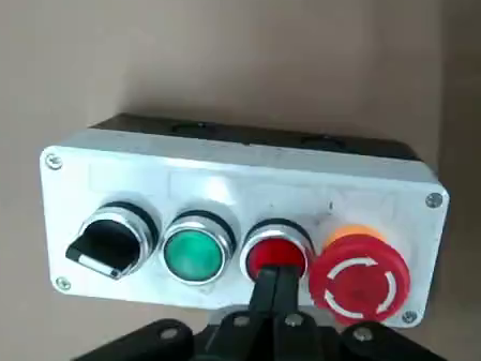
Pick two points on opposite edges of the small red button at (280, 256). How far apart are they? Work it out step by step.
Real span ≈ 2.2 cm
Endpoints: (248, 259), (303, 255)
Span in pixels = √((303 − 248)² + (259 − 255)²) = 55 px
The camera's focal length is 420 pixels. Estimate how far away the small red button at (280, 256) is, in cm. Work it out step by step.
Depth = focal length × real span ÷ span in pixels = 420 × 2.2 ÷ 55 = 16.8 cm
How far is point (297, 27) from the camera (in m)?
0.215
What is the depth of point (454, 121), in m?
0.228
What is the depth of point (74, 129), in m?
0.232
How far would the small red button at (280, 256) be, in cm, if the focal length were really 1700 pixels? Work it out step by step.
Depth = focal length × real span ÷ span in pixels = 1700 × 2.2 ÷ 55 = 68.0 cm
